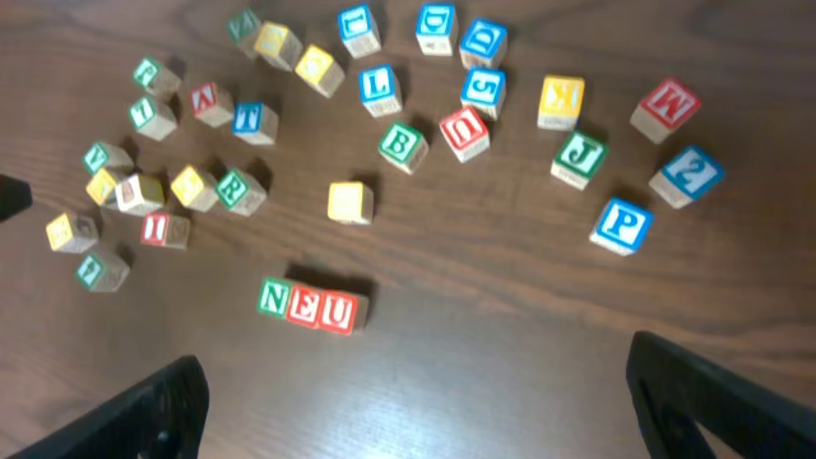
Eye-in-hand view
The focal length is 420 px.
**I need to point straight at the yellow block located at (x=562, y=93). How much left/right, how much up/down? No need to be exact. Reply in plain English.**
About 121 mm right and 33 mm up.

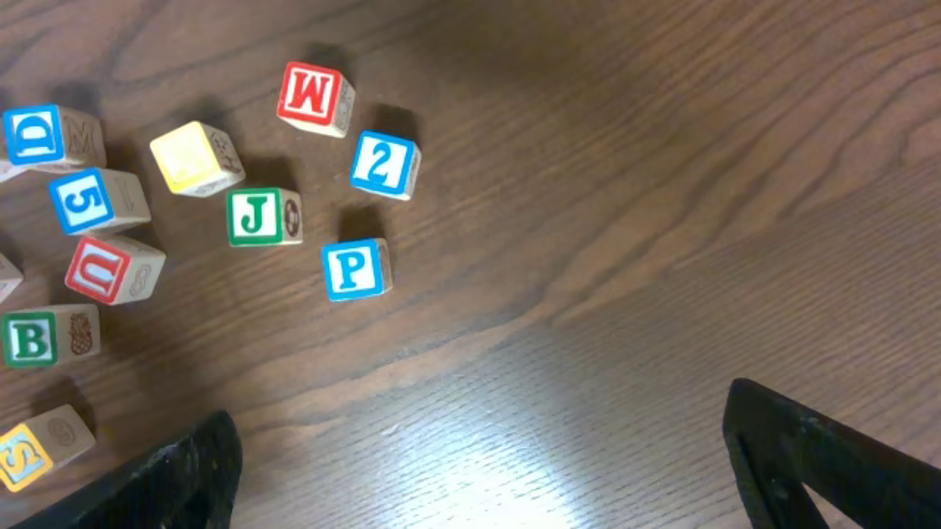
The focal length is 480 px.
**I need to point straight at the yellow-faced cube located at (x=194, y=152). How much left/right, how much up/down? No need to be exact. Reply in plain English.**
About 146 mm left and 20 mm up.

